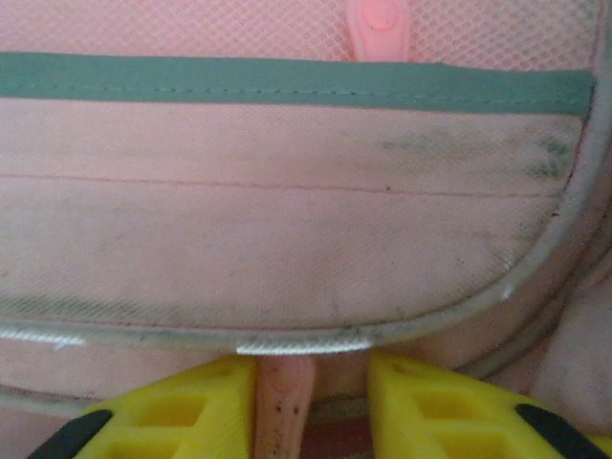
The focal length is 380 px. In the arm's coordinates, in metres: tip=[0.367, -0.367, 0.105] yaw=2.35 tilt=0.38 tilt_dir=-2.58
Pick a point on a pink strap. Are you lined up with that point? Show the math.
Pink strap: at (285, 378)
Going straight down, the gripper lands at: (312, 368)
Gap right in the picture ≈ -0.007 m
Gap up in the picture ≈ 0.007 m (measured parallel to the ground, though from here the point appears below the landing spot)
Picture right, in the arm's axes = (cos(yaw), sin(yaw)) = (cos(2.35), sin(2.35)) = (-0.703, 0.711)
Picture up, in the arm's axes = (-sin(yaw), cos(yaw)) = (-0.711, -0.703)
Move = gap right × picture right + gap up × picture up = -0.007 × (-0.703, 0.711) + 0.007 × (-0.711, -0.703) = (0.000, -0.010) m
Target = tip + move = (0.367, -0.367) + (0.000, -0.010) = (0.367, -0.377) m
Distance to move = √(0.000² + (-0.010)²) = 0.010 m
Lined up (within 0.02 m)? 0.010 < 0.02, so yes
